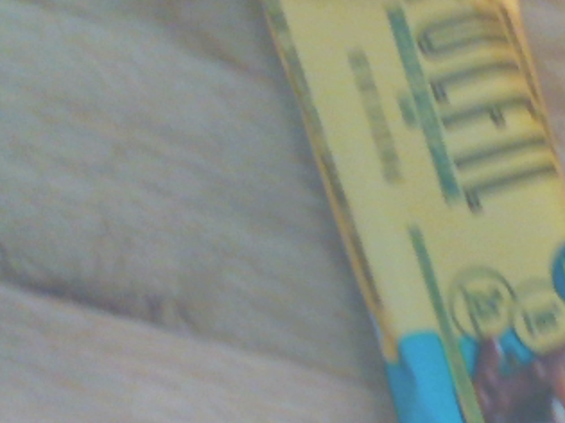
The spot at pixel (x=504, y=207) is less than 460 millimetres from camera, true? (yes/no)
yes

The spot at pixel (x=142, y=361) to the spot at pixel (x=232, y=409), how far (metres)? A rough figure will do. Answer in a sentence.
distance from the spot at pixel (x=142, y=361) to the spot at pixel (x=232, y=409) is roughly 0.02 metres

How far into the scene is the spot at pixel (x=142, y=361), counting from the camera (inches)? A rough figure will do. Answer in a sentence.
From where the picture was taken, the spot at pixel (x=142, y=361) is about 9 inches away.

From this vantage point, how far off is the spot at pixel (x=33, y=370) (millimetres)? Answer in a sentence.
The spot at pixel (x=33, y=370) has a depth from the camera of 230 millimetres.

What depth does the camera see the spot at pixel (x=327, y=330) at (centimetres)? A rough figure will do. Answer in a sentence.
The spot at pixel (x=327, y=330) has a depth from the camera of 23 centimetres.

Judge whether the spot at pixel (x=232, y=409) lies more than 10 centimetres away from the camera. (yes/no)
yes

